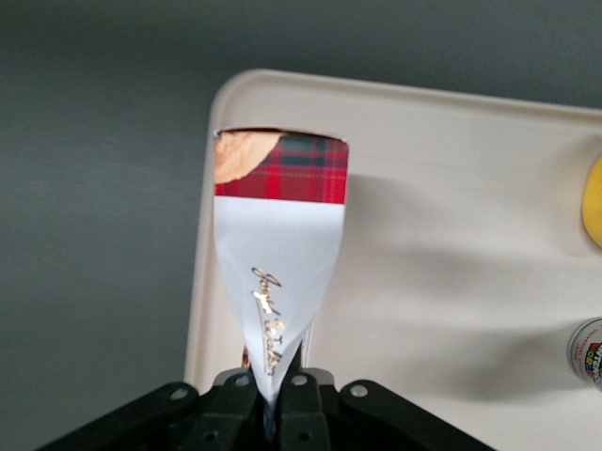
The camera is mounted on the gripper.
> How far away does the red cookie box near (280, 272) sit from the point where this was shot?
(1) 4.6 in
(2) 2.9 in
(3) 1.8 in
1
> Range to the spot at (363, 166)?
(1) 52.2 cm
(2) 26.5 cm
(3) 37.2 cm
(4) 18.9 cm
2
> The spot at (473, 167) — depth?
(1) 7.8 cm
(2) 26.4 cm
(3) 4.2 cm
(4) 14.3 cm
2
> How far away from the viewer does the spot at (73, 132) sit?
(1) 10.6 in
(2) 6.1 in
1
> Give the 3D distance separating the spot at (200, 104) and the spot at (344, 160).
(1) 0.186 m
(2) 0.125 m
1
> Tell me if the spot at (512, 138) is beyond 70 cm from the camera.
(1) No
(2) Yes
1
